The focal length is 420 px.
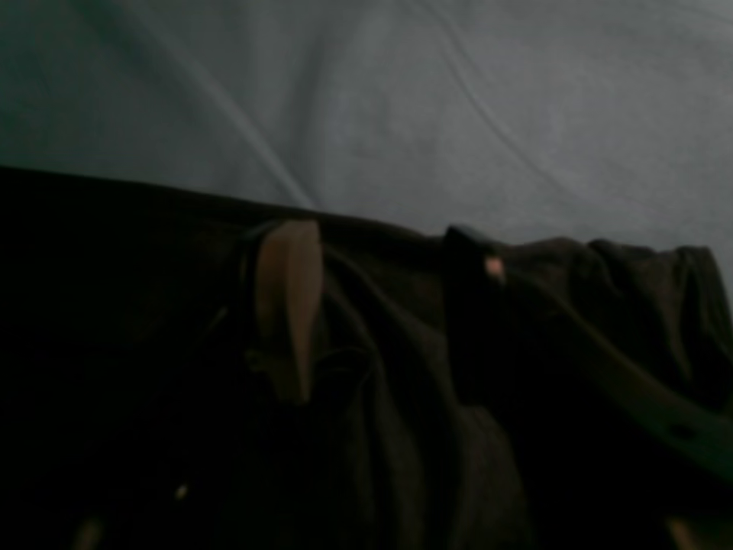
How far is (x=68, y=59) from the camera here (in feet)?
0.780

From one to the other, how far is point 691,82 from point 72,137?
14.72 inches

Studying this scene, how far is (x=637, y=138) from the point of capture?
25.1 centimetres

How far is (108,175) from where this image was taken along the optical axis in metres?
0.224

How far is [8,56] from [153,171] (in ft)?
0.360

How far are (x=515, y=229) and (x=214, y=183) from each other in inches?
6.52

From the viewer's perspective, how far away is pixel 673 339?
19.1cm

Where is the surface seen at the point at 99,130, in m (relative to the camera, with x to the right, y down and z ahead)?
(-0.144, -0.078, 0.229)

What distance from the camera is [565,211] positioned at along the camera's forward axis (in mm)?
236

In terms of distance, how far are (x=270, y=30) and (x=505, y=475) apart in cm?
27.5

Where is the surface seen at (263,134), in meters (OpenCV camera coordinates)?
(-0.057, -0.078, 0.236)

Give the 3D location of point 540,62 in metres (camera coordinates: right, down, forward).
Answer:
(0.109, -0.134, 0.259)

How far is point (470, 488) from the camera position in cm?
18.8

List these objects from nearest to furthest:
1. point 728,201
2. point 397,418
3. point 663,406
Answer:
1. point 663,406
2. point 397,418
3. point 728,201

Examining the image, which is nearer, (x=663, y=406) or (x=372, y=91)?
(x=663, y=406)

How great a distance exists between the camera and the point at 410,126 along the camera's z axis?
0.243 m

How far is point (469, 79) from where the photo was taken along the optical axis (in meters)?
0.253

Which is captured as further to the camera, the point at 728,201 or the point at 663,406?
the point at 728,201

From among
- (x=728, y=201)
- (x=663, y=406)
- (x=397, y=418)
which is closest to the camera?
(x=663, y=406)

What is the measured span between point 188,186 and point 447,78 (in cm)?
16.2

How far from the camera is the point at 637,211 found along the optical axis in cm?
23.8

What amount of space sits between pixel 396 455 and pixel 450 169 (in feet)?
0.503

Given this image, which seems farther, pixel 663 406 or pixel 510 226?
pixel 510 226
